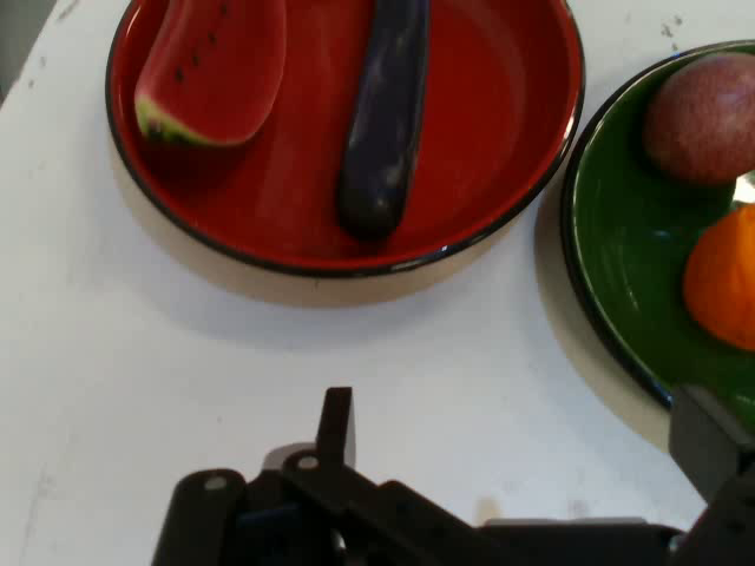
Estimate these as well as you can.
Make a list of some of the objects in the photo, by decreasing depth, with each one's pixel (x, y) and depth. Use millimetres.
1. red plate: [504, 96], 396 mm
2. green plate: [630, 231], 362 mm
3. watermelon slice: [211, 74], 341 mm
4. dark purple eggplant: [379, 164], 338 mm
5. reddish purple fruit: [700, 125], 335 mm
6. orange fruit: [719, 284], 322 mm

